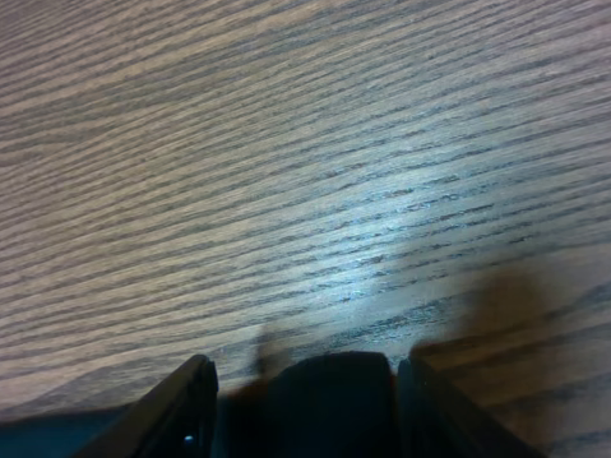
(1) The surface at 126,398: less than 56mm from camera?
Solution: No.
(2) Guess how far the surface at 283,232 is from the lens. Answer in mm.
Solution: The surface at 283,232 sits about 121mm away.
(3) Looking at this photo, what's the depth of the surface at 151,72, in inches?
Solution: Around 5.6in.
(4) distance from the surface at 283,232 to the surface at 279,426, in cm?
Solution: Roughly 5.4cm in a straight line.
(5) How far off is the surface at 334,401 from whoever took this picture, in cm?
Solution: It's 11.0cm away.
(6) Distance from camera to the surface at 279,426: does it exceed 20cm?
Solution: No.
